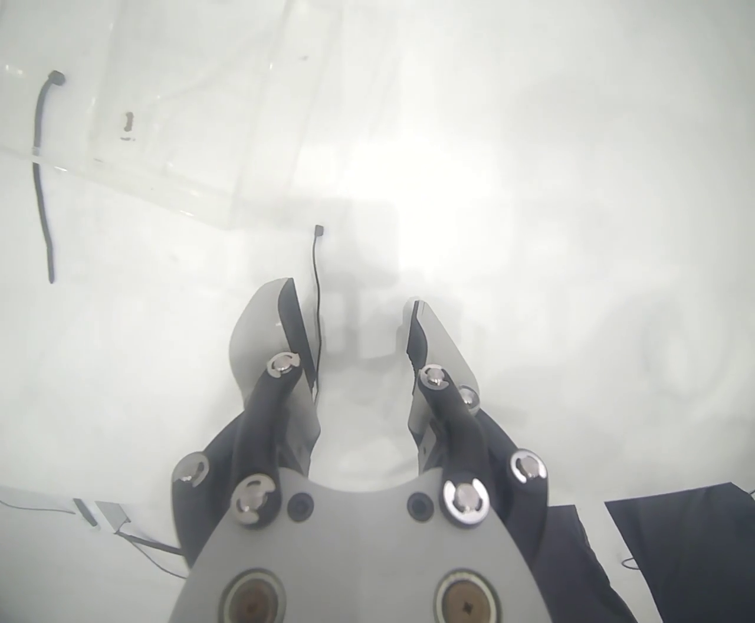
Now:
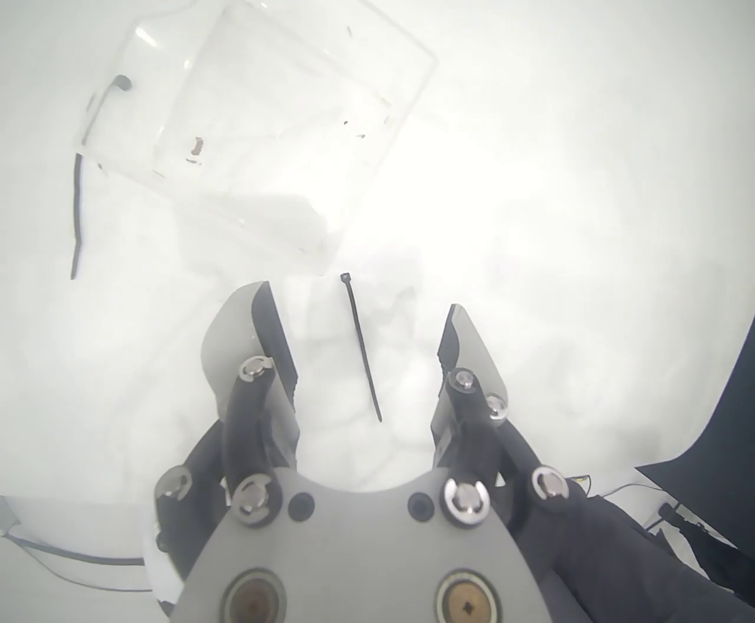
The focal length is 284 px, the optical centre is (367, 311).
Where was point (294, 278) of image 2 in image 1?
[254, 251]
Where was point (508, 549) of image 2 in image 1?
on the gripper
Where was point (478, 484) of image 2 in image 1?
on the gripper
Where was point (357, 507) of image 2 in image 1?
on the gripper
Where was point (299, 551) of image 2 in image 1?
on the gripper
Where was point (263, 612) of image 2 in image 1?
on the gripper
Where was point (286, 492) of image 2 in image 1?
on the gripper
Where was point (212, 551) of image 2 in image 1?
on the gripper
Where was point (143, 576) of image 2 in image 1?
hidden
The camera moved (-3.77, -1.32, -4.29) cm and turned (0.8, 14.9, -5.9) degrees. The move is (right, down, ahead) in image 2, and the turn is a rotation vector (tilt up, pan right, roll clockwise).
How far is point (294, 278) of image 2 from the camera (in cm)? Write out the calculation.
Same point in image 1: (254, 251)
Lens distortion: small
With the camera's turn undone = (254, 251) rotated by (-0.8, -14.9, 5.9) degrees = (165, 229)
Parallax in x = 165 - 294 = -129 px
Pixels from centre = 165 - 367 = -202 px
Depth = (focal length * move right - pixels from centre * move ahead) / parallax = (284 * (-3.77) - (-202) * (-4.29)) / (-129) = (-1070.68 - 866.58) / (-129) = -1937.26 / (-129) = 15.0 cm
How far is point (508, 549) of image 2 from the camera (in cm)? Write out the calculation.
Same point in image 1: it moves with the camera, so can't triangulate
Depth: about 5.3 cm
